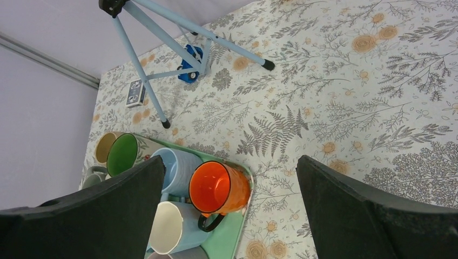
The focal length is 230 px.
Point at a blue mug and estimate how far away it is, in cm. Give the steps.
Location: (182, 162)
Endpoints: (175, 149), (183, 197)
Span in the image = sqrt((183 - 175)^2 + (197 - 149)^2) = 49 px
Physical span ≈ 10.2 cm
Distance from the camera = focal length * physical span / span in the image = 230 * 10.2 / 49 = 47.9 cm
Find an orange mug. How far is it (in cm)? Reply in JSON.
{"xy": [218, 183], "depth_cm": 47.6}
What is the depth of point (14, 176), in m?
0.655
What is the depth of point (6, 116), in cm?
66.6
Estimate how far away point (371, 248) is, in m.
0.071
